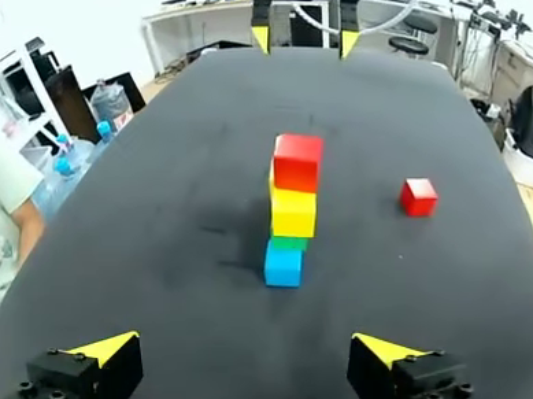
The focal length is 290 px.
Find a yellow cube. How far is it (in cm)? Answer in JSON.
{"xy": [292, 209], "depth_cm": 19.9}
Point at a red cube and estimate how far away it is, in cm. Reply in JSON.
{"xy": [295, 154], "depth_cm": 18.7}
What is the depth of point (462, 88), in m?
1.872
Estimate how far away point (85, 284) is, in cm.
28.8
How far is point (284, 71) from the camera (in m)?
0.558
